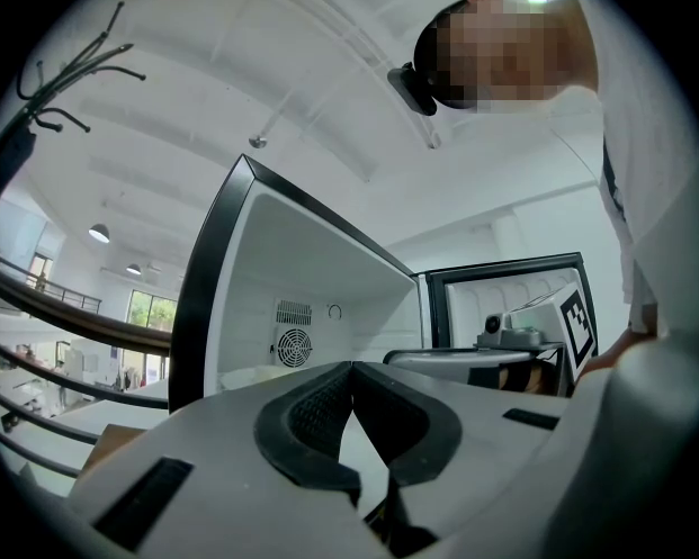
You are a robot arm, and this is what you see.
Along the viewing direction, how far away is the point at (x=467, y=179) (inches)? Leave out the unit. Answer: 76.0
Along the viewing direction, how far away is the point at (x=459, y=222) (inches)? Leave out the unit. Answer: 80.9
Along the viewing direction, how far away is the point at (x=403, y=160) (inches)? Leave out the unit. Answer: 109.0
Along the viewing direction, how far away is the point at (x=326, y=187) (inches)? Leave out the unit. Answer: 139.4
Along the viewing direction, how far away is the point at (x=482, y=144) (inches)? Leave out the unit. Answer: 69.2
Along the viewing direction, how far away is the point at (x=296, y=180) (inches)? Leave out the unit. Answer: 132.2
